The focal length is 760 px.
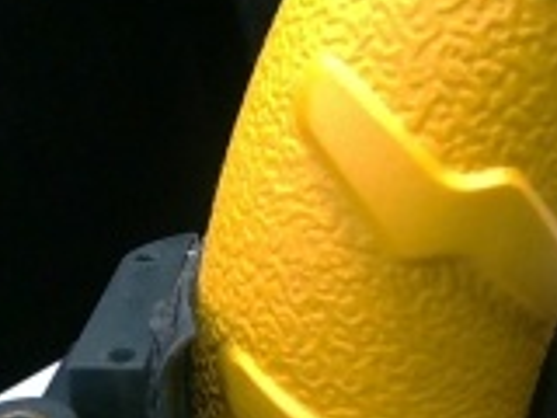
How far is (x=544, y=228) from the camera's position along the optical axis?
7.0cm

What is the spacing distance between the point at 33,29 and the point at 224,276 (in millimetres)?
1346

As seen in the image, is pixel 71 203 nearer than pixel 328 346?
No

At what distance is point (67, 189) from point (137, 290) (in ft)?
4.530

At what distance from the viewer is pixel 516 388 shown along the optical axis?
3.04 inches

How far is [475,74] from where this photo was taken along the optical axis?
0.215ft

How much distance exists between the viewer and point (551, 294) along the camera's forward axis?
75 mm

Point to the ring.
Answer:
(422,269)

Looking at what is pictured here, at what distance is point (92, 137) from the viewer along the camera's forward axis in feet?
4.684

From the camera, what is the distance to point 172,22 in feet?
4.889

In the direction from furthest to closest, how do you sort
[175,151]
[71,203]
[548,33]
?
1. [175,151]
2. [71,203]
3. [548,33]

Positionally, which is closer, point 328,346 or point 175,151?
point 328,346

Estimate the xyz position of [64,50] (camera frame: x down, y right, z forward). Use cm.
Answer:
(-27.9, -37.9, 136.2)

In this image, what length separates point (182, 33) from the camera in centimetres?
151.1

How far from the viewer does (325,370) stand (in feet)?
0.241

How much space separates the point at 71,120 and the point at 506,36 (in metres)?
1.397

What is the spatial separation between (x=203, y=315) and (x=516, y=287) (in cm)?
3.3

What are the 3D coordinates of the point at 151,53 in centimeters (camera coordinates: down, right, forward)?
(-29.5, -24.3, 147.2)
